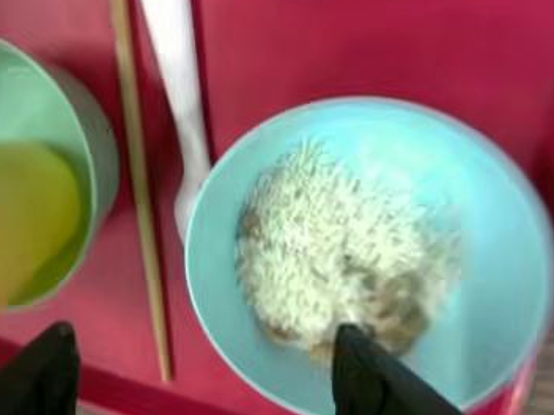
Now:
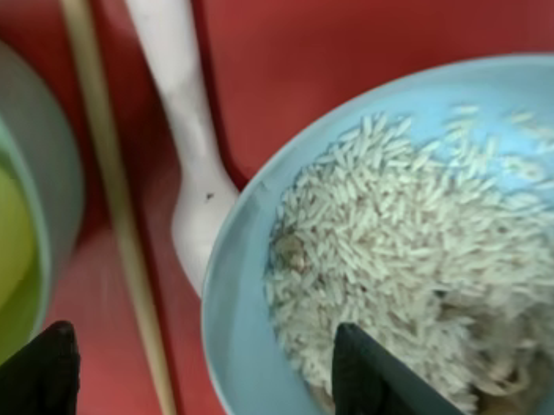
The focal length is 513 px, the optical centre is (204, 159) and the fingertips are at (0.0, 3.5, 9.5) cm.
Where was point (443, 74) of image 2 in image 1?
[351, 109]
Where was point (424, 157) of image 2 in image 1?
[340, 166]
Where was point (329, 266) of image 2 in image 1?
[275, 235]
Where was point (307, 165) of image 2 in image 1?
[265, 167]
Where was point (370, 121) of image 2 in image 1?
[306, 140]
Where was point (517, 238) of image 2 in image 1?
[398, 223]
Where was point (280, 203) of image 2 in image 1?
[247, 192]
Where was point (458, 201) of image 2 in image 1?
[361, 196]
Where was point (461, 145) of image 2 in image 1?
[364, 159]
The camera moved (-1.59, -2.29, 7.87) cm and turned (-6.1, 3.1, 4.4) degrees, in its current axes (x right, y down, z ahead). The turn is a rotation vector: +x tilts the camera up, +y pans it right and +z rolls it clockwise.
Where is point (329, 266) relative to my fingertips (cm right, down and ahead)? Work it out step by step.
Same point in image 1: (275, 235)
Lens distortion: small
Without the rotation = (275, 235) rotated by (6.1, -3.1, -4.4) degrees = (250, 175)
Parallax in y = 175 - 266 = -91 px
Pixels from centre = 175 - 159 = 16 px
Depth = (focal length * move down - pixels from centre * move ahead) / parallax = (513 * (-2.29) - 16 * 7.87) / (-91) = (-1174.77 - 125.92) / (-91) = -1300.69 / (-91) = 14.3 cm
Right of the camera = (x - centre x) * depth / focal length = (329 - 204) * 14.3 / 513 = 3.5 cm
Down from the camera = (y - centre y) * depth / focal length = (266 - 159) * 14.3 / 513 = 3.0 cm
From the fingertips = (right, down, depth) - fingertips = (3.5, 3.0, 14.3) - (0.0, 3.5, 9.5) = (3.5, -0.5, 4.8) cm
Between the fingers? no
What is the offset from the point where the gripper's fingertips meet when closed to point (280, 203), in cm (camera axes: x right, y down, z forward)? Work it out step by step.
Same point in image 1: (247, 192)
Lens distortion: small
Without the rotation = (247, 192) rotated by (6.1, -3.1, -4.4) degrees = (219, 135)
Parallax in y = 135 - 203 = -68 px
Pixels from centre = 135 - 159 = -24 px
Depth = (focal length * move down - pixels from centre * move ahead) / parallax = (513 * (-2.29) - (-24) * 7.87) / (-68) = (-1174.77 - (-188.88)) / (-68) = -985.89 / (-68) = 14.5 cm
Right of the camera = (x - centre x) * depth / focal length = (280 - 204) * 14.5 / 513 = 2.1 cm
Down from the camera = (y - centre y) * depth / focal length = (203 - 159) * 14.5 / 513 = 1.2 cm
From the fingertips = (right, down, depth) - fingertips = (2.1, 1.2, 14.5) - (0.0, 3.5, 9.5) = (2.1, -2.3, 5.0) cm
Between the fingers? no
